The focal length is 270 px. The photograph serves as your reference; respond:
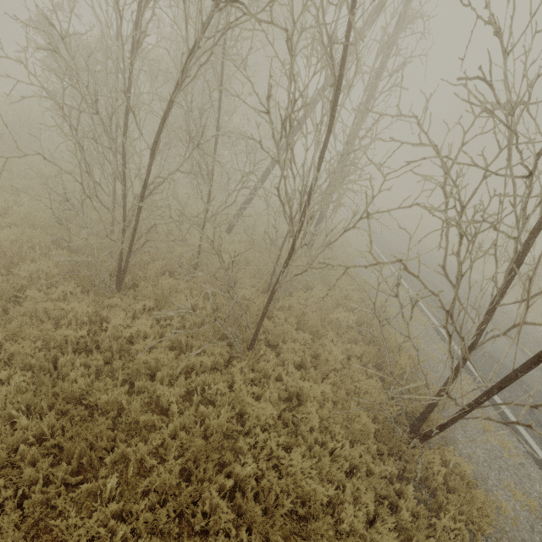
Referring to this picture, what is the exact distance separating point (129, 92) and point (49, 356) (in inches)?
194

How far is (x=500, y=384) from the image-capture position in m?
3.53

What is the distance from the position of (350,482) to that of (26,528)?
170 inches

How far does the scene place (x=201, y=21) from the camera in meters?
3.25

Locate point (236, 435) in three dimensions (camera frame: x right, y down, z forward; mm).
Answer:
(-617, 2965, 4879)

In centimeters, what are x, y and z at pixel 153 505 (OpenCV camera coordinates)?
(-160, 318, 369)

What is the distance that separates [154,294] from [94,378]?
2337 mm

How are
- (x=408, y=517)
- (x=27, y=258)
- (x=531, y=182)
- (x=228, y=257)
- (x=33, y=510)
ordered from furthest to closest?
(x=228, y=257) → (x=27, y=258) → (x=408, y=517) → (x=33, y=510) → (x=531, y=182)

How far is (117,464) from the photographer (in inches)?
157

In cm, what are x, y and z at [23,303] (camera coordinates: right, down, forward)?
(-479, 63, 524)

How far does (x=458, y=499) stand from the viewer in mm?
4520

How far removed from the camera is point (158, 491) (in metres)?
3.88

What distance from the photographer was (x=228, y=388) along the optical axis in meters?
5.61

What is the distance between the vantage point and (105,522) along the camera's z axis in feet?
10.5

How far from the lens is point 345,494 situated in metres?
4.25

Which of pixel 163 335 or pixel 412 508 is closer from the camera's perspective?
pixel 412 508

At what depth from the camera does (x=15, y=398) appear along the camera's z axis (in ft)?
12.7

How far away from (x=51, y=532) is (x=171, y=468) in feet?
4.62

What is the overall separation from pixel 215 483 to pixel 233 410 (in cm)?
118

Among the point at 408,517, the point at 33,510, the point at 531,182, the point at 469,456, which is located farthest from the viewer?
the point at 469,456

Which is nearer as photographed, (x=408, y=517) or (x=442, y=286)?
(x=408, y=517)

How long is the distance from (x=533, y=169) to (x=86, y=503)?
6454 millimetres
